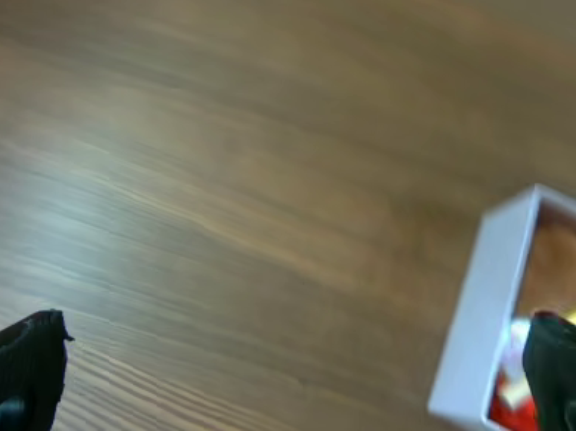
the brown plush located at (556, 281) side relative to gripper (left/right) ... right
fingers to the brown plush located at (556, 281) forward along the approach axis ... 23 cm
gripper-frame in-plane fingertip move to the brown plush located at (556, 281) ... right by 20 cm, down by 17 cm
